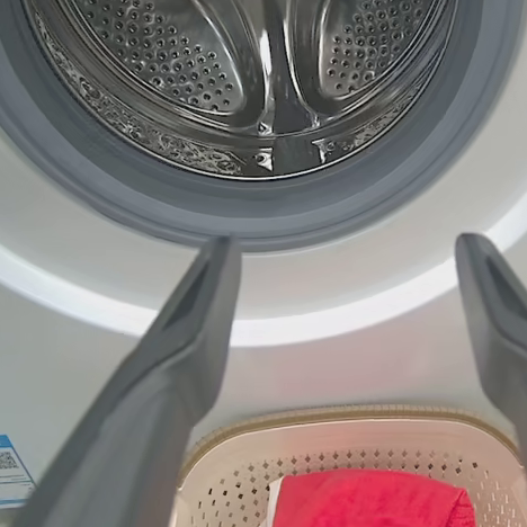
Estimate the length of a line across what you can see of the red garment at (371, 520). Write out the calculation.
Physical span: about 15.0 cm
Edge pixels: (273, 520), (474, 520)
Span in the image = 474 - 273 = 201 px
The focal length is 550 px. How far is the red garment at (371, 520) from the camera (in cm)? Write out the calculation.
Distance from the camera = focal length * physical span / span in the image = 550 * 15.0 / 201 = 41.0 cm
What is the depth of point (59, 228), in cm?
34.5
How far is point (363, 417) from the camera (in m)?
0.459
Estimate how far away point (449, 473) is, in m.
0.461
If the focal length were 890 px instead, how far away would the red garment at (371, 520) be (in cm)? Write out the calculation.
Distance from the camera = focal length * physical span / span in the image = 890 * 15.0 / 201 = 66.4 cm
